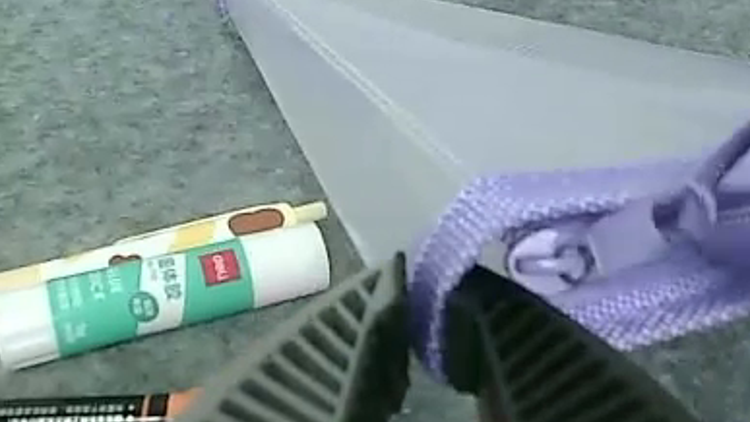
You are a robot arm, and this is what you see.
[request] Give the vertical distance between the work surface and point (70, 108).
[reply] 0.0 cm.
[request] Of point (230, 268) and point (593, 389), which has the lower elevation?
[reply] Point (230, 268).
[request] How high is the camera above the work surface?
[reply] 20.7 cm.
